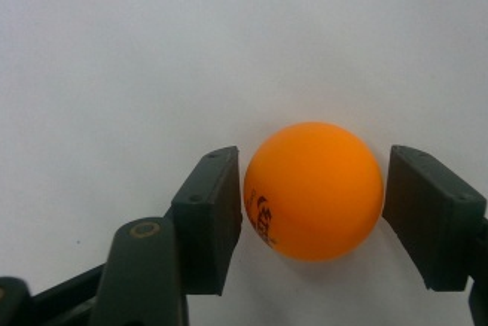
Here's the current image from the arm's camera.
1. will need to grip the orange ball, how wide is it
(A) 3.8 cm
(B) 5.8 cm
A
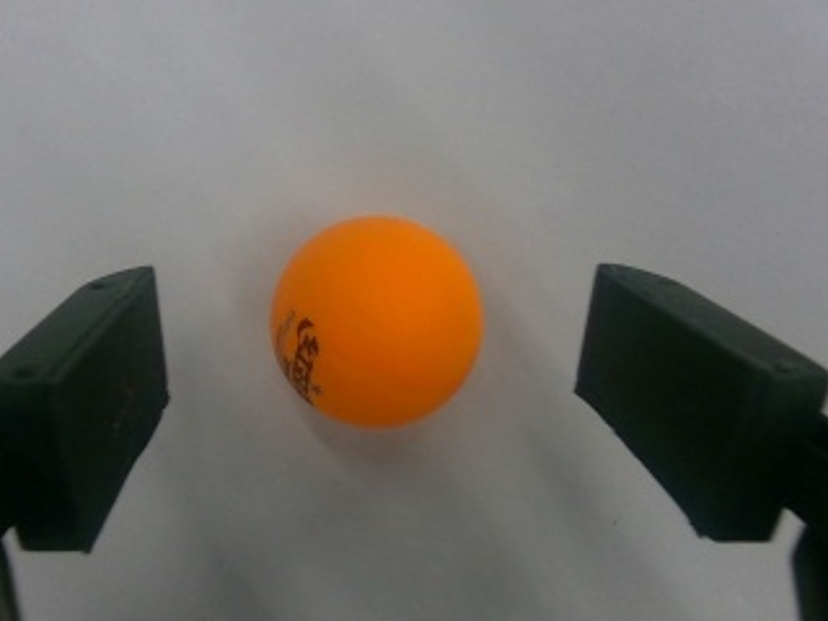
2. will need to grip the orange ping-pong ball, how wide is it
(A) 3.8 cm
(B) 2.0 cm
A
